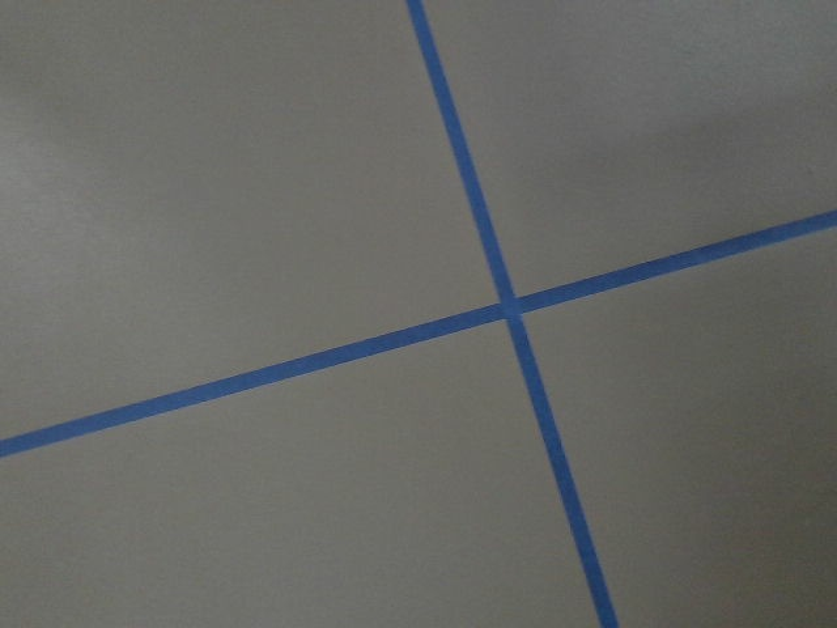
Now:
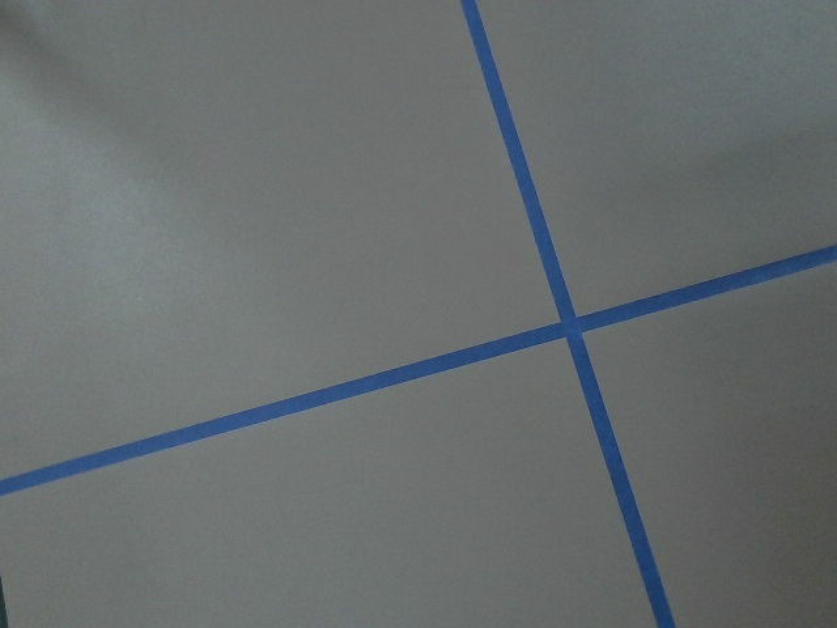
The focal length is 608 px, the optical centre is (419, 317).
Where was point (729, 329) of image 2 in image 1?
[669, 310]
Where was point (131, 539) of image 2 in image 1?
[33, 538]
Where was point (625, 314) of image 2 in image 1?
[566, 295]
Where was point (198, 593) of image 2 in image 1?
[108, 594]
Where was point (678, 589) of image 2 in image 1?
[616, 576]
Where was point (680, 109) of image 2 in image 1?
[623, 85]
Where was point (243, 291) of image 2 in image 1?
[161, 267]
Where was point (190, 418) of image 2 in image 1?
[100, 404]
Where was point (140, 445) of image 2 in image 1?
[44, 435]
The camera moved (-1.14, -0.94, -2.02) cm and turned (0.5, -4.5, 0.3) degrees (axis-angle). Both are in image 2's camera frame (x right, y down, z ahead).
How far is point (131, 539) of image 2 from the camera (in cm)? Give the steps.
Match in image 1: (33, 538)
Lens distortion: small
With the camera's turn undone = (33, 538) rotated by (-0.5, 4.5, -0.3) degrees = (97, 536)
Parallax in x = 97 - 131 = -34 px
Pixels from centre = 97 - 419 = -322 px
Depth = (focal length × move right - pixels from centre × move ahead) / parallax = (608 × (-1.14) - (-322) × (-2.02)) / (-34) = (-693.12 - 650.44) / (-34) = -1343.56 / (-34) = 39.5 cm
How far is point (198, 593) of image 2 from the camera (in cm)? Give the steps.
Match in image 1: (108, 594)
Lens distortion: small
With the camera's turn undone = (108, 594) rotated by (-0.5, 4.5, -0.3) degrees = (166, 592)
Parallax in x = 166 - 198 = -32 px
Pixels from centre = 166 - 419 = -253 px
Depth = (focal length × move right - pixels from centre × move ahead) / parallax = (608 × (-1.14) - (-253) × (-2.02)) / (-32) = (-693.12 - 511.06) / (-32) = -1204.18 / (-32) = 37.6 cm
